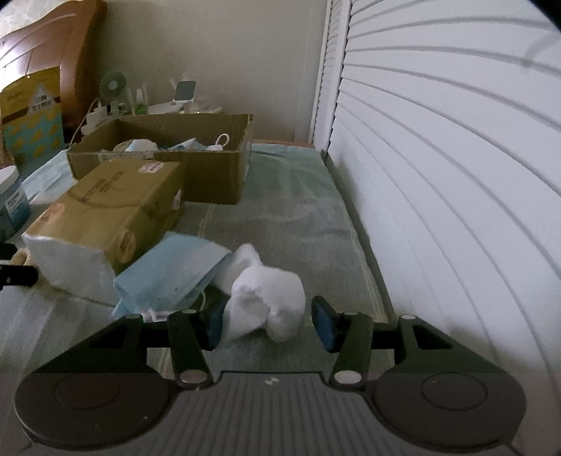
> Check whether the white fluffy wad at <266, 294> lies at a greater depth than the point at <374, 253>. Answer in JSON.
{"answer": false}
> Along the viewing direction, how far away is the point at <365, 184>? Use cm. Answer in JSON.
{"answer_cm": 28.2}
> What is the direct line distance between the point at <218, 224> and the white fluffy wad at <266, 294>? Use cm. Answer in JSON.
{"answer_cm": 12.9}
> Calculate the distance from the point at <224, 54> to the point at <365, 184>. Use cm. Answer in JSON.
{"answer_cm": 81.3}
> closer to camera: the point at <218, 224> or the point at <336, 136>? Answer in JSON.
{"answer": "point at <218, 224>"}
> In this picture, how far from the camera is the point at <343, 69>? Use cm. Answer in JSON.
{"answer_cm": 36.8}
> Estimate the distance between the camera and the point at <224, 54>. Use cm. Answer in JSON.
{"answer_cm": 75.5}
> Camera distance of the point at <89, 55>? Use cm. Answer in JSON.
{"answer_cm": 60.3}
